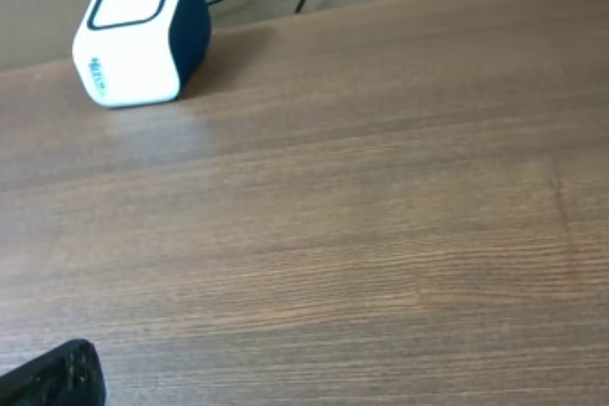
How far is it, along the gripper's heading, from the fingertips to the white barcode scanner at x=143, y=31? around 0.393 meters
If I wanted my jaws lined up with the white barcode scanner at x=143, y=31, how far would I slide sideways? left: 0.196 meters
